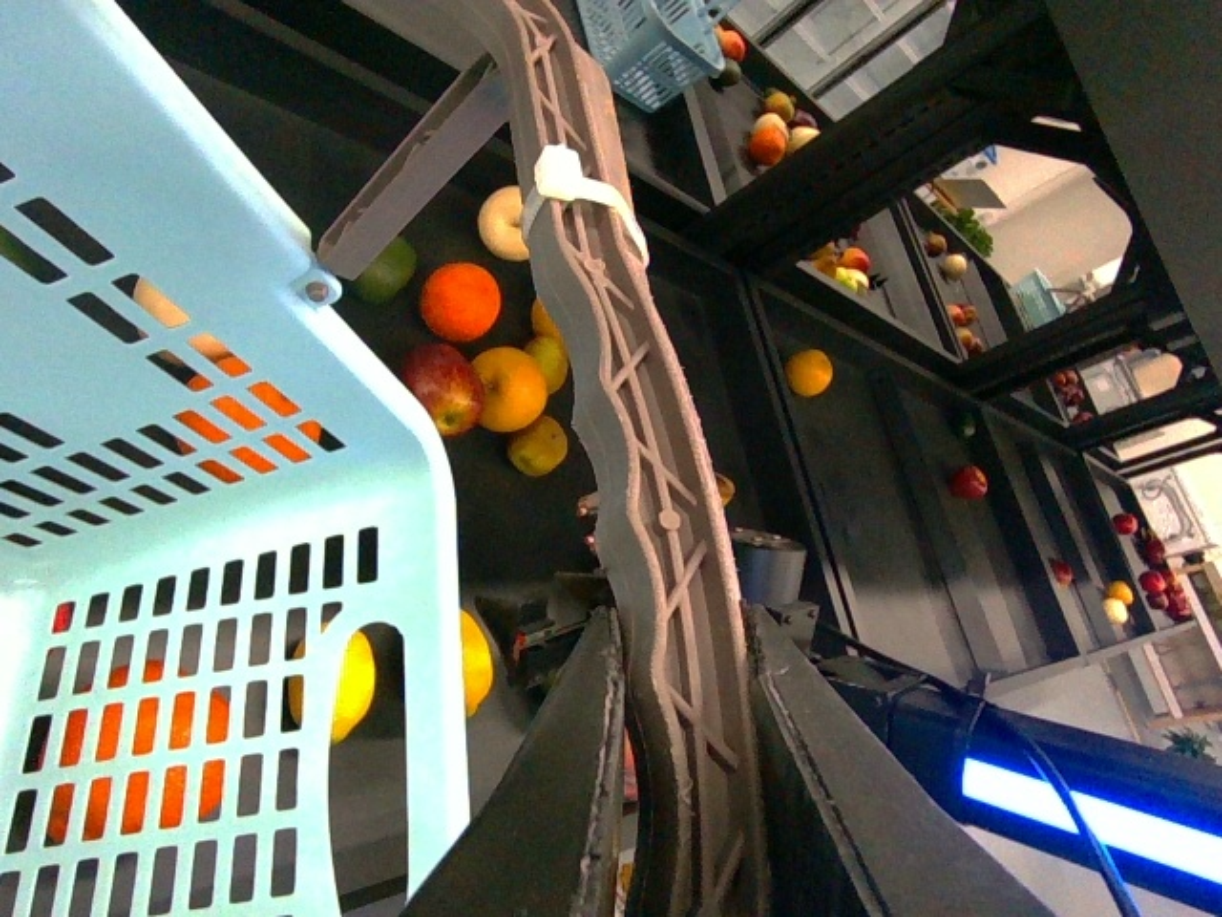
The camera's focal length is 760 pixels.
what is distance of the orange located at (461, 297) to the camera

718mm

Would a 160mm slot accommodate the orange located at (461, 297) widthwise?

Yep

